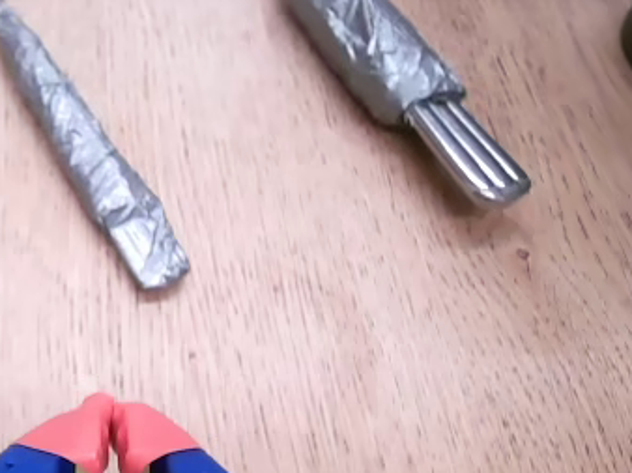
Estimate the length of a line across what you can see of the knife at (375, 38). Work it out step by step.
Physical span ≈ 1.8 cm
Opposite edges: (336, 73), (402, 15)
Span in the image = √((402 - 336)² + (73 - 15)²) = 88 px
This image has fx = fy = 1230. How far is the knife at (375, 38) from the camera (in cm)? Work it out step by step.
Depth = focal length · physical span / span in the image = 1230 · 1.8 / 88 = 25.2 cm
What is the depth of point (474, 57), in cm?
26.7
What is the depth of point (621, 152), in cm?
24.9
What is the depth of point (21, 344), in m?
0.208
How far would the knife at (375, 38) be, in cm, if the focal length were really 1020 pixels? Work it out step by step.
Depth = focal length · physical span / span in the image = 1020 · 1.8 / 88 = 20.9 cm
